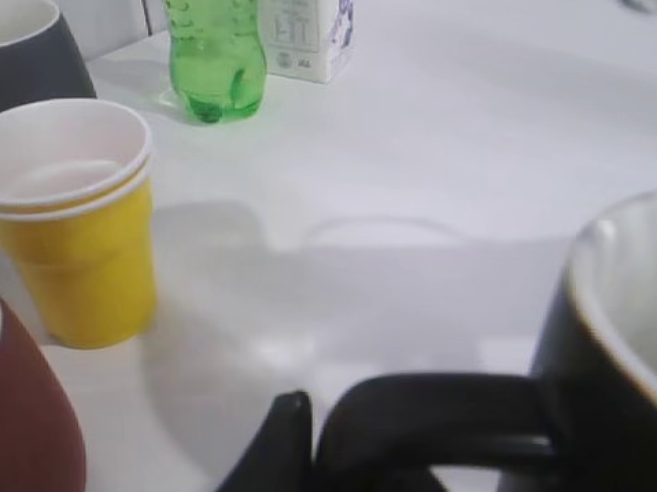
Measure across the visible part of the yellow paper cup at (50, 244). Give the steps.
Physical size ≈ 9.5 cm
Opposite edges: (46, 100), (53, 336)
Apparent size = sqrt((53 - 46)^2 + (336 - 100)^2) = 236 px
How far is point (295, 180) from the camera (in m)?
0.375
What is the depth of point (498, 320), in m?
0.287
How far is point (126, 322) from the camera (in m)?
0.279
